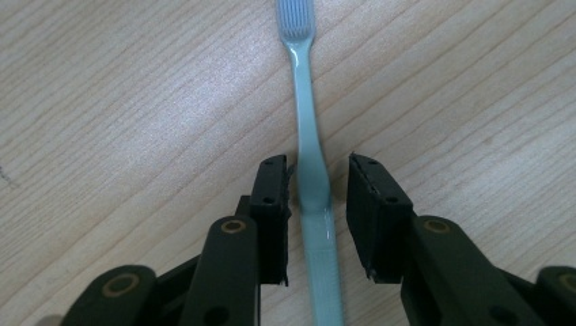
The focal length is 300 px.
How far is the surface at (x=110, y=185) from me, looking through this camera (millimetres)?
119 mm
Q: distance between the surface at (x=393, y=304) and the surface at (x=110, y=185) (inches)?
5.0 in
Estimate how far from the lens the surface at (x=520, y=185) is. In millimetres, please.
112 mm
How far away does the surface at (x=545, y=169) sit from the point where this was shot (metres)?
0.110 m
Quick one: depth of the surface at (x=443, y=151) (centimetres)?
11.0 cm
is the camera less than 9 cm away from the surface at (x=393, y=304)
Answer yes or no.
no
